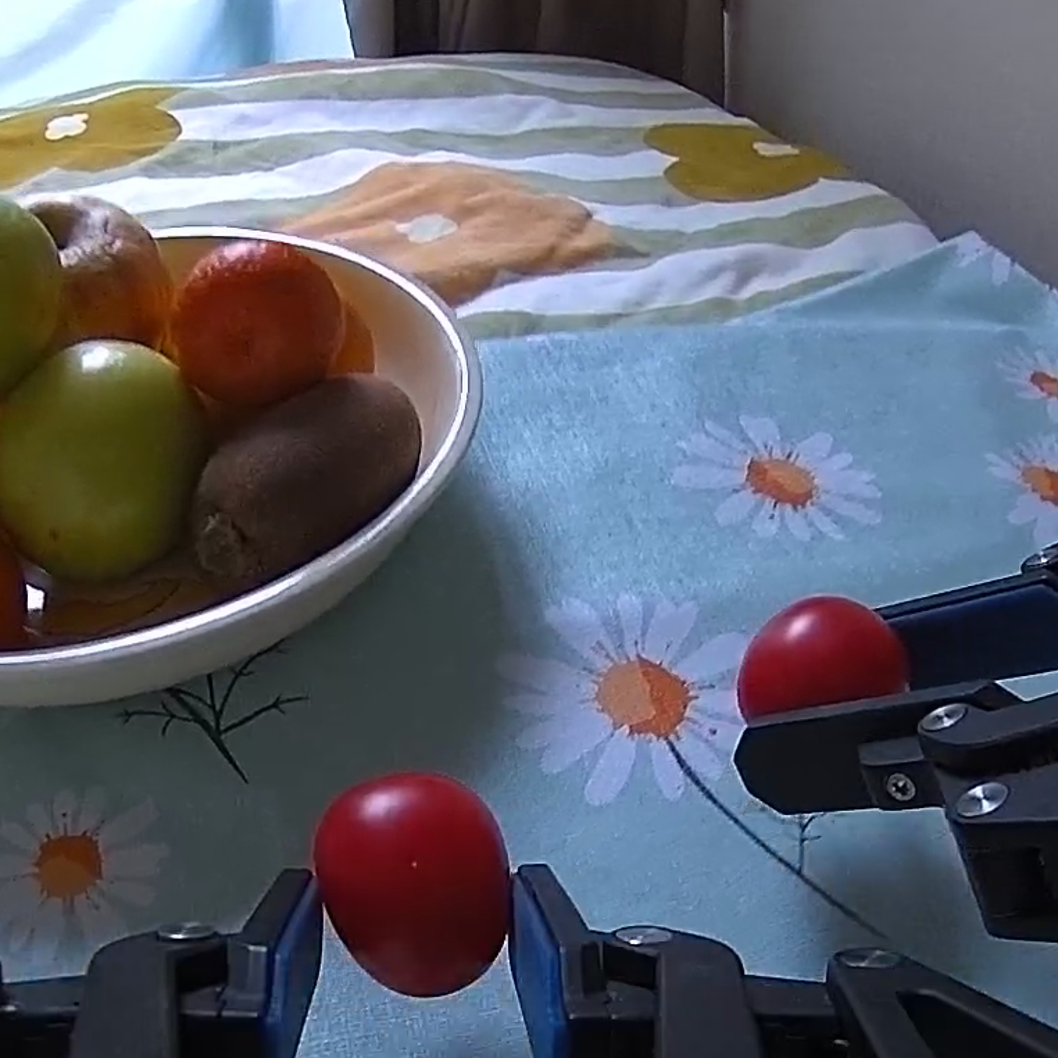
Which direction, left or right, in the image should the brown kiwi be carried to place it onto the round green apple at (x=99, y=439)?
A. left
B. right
A
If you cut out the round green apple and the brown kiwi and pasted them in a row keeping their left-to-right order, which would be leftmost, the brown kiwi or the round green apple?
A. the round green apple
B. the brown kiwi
A
